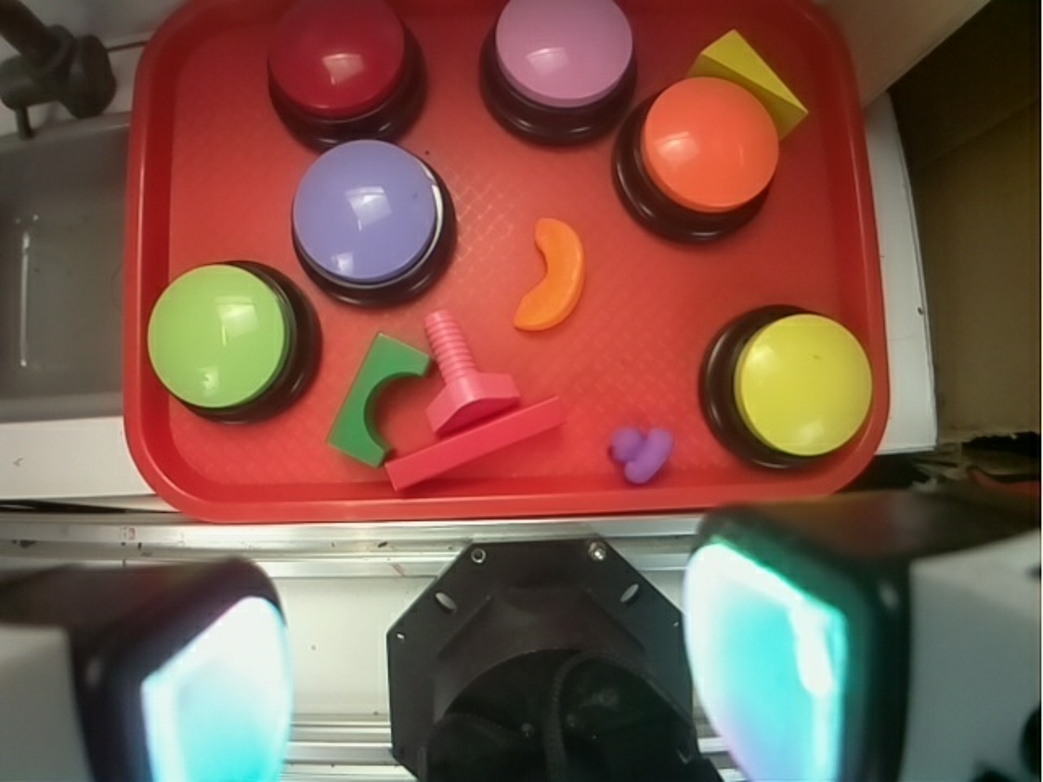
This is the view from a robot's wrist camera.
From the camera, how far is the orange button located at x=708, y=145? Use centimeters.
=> about 26.3 cm
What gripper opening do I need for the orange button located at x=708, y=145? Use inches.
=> about 2.8 in
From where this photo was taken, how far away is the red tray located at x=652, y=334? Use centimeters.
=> about 29.1 cm
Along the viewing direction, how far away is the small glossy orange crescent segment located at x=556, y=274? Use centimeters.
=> about 27.8 cm
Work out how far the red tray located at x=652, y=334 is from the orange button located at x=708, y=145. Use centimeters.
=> about 9.9 cm
